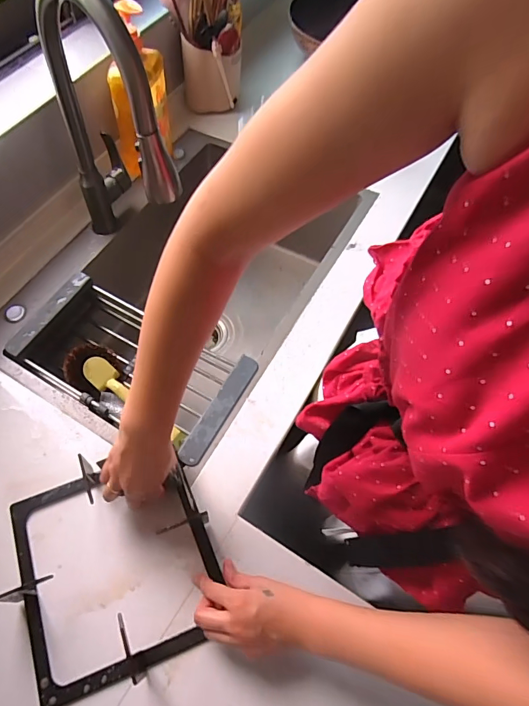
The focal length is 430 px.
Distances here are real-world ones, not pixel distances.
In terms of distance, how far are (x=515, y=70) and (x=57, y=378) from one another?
2.142ft

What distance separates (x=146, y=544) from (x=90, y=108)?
2.424 ft

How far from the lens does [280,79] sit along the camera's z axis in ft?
3.950

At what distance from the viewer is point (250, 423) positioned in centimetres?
61.4

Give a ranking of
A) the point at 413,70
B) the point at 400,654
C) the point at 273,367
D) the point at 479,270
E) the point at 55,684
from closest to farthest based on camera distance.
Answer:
the point at 413,70 → the point at 479,270 → the point at 400,654 → the point at 55,684 → the point at 273,367

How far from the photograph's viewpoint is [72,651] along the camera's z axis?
449 mm

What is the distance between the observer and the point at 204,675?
45.5 cm

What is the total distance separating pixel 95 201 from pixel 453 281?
0.662 meters

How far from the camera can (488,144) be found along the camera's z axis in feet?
0.671

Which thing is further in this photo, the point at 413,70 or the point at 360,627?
the point at 360,627

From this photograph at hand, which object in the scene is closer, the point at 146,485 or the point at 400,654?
the point at 400,654

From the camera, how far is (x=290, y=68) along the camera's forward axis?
119.7cm

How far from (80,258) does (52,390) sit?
0.272 meters

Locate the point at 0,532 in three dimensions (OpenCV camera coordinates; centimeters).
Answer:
(-34.9, 23.6, 50.3)

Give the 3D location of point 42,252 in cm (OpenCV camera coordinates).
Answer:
(-41.6, -18.5, 73.0)

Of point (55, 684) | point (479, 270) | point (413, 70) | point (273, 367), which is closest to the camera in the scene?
point (413, 70)

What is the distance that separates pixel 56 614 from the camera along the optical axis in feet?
1.528

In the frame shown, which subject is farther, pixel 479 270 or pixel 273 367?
pixel 273 367

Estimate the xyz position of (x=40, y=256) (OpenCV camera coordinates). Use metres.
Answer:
(-0.419, -0.177, 0.727)

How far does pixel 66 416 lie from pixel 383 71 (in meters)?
0.562

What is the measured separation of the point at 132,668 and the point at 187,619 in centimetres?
7.6

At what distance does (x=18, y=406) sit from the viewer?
0.596m

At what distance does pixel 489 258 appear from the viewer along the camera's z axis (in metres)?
0.225
